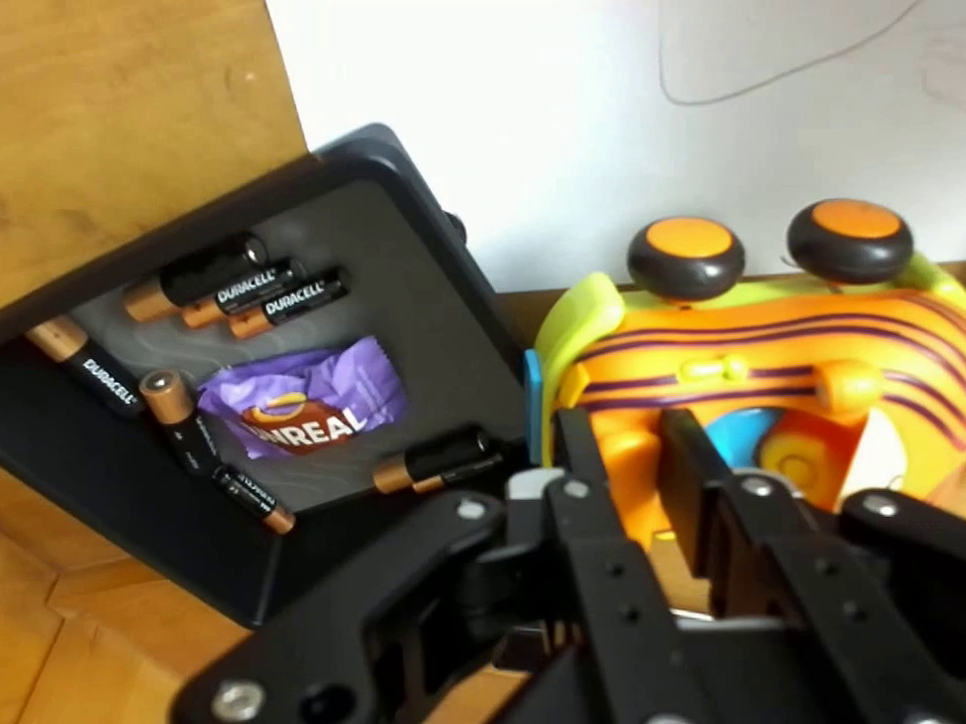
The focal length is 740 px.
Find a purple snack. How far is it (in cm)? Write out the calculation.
Location: (297, 400)
Edge pixels: (224, 421), (399, 379)
Size in pixels = sqrt((399 - 224)^2 + (421 - 379)^2) = 180 px
Actual size: about 6.5 cm
Depth = focal length * actual size / size in pixels = 740 * 6.5 / 180 = 26.7 cm
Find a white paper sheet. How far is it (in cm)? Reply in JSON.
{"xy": [593, 117], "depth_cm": 21.3}
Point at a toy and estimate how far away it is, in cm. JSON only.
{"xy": [829, 365], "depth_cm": 16.2}
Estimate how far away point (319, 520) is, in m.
0.331
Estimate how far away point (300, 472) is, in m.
0.316
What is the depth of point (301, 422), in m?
0.259
